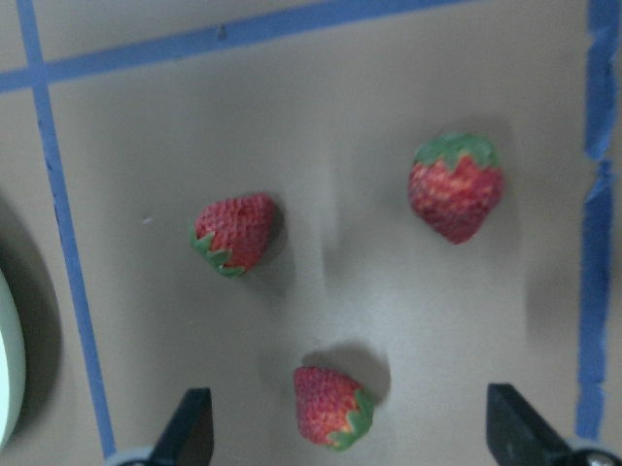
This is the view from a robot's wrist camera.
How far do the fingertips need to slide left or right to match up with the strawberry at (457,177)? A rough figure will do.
0.03 m right.
